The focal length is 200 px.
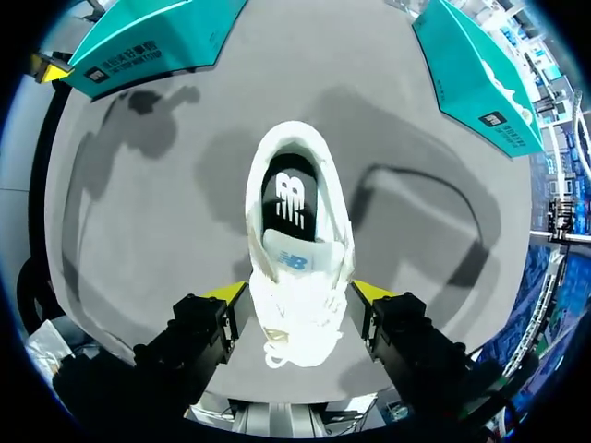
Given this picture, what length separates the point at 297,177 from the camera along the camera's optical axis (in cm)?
20.5

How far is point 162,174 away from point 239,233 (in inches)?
5.71

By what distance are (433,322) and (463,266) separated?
126 mm

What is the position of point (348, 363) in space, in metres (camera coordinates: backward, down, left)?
(-0.259, 0.262, -0.085)

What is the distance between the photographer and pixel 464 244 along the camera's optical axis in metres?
0.28

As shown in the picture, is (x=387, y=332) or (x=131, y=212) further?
(x=131, y=212)

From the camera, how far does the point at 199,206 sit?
236mm

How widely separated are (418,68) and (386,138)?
0.700 ft

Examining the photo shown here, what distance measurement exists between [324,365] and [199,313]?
0.971 feet

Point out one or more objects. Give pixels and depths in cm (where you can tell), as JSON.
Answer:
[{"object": "tongue", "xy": [294, 261]}, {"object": "shoe", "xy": [300, 323]}, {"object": "black insole", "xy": [291, 197], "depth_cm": 20.6}]

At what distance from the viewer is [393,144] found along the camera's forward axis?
0.841ft

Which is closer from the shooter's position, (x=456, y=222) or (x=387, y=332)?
(x=387, y=332)

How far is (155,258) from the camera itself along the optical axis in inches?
9.03

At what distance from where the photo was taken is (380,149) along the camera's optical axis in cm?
25.5

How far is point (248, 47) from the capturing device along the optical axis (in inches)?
9.15

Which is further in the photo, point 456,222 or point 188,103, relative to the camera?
point 456,222

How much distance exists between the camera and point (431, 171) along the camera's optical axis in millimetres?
264

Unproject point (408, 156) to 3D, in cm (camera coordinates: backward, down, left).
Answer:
(-25.9, -8.7, -16.6)
